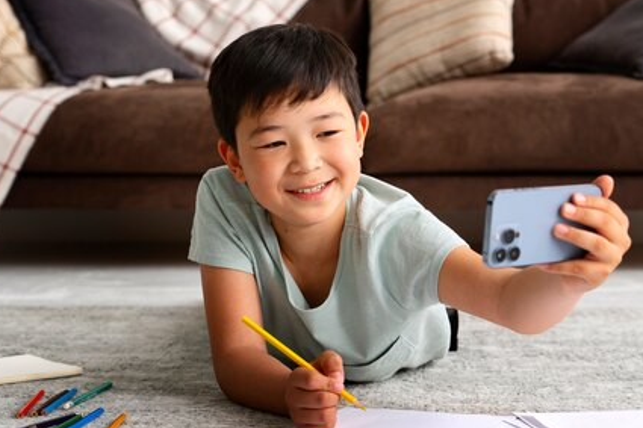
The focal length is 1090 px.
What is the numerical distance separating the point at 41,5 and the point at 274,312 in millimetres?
1942

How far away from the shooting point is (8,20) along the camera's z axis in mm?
3173

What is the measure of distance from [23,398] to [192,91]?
1453mm

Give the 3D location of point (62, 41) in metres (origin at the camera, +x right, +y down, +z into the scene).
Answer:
(-0.74, -0.49, 3.13)

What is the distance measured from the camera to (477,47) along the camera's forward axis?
3044 mm

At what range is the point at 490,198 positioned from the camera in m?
1.12

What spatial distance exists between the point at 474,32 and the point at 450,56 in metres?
0.10

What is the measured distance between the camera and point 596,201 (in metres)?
1.14

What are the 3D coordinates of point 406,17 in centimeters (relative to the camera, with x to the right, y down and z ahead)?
(25, -57, 318)

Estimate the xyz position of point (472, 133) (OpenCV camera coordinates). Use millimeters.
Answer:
(367, -194, 2637)

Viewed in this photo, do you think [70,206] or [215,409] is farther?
[70,206]

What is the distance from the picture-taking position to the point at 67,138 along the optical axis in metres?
2.76

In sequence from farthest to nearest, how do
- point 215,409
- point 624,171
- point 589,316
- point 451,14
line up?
point 451,14, point 624,171, point 589,316, point 215,409

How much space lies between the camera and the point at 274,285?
1515 mm

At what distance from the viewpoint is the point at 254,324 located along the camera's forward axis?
1.32 metres

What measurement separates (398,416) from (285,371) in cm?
15

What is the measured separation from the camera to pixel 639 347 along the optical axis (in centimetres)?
181

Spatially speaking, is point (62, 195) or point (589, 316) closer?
point (589, 316)

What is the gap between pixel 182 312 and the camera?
7.30 ft

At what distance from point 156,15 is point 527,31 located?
113 centimetres

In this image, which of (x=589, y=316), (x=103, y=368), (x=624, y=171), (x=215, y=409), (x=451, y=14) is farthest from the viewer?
(x=451, y=14)

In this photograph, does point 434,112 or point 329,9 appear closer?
point 434,112

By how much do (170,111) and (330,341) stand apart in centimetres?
137
